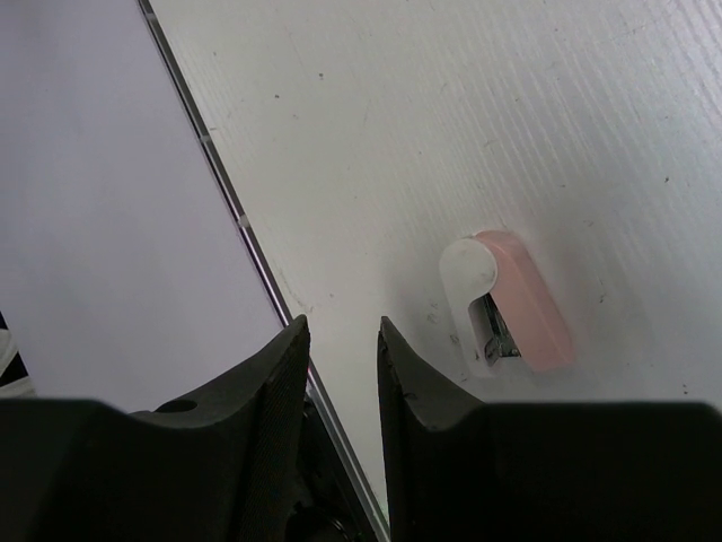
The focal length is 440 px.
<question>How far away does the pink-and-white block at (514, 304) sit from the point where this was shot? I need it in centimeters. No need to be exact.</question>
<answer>18</answer>
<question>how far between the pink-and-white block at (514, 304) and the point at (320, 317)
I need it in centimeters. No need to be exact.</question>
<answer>13</answer>
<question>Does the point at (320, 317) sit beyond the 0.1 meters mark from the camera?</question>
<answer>Yes</answer>
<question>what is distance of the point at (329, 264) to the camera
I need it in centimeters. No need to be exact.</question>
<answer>27</answer>
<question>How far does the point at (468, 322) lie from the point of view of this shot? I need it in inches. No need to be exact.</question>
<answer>8</answer>
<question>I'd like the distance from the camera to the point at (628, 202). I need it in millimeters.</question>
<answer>170</answer>
